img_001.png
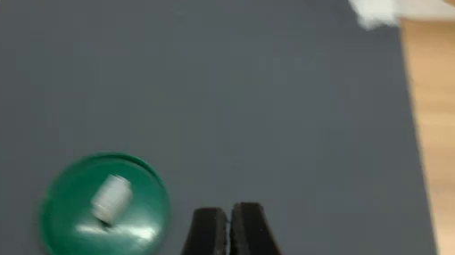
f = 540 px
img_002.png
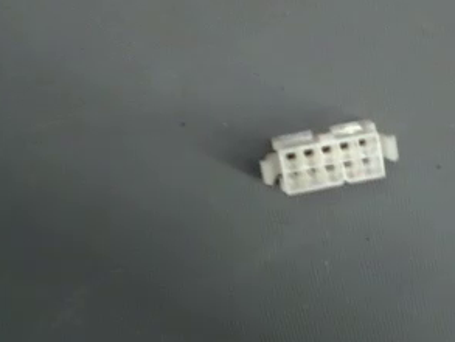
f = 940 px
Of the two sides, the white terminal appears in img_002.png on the right.
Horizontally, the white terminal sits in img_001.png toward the left.
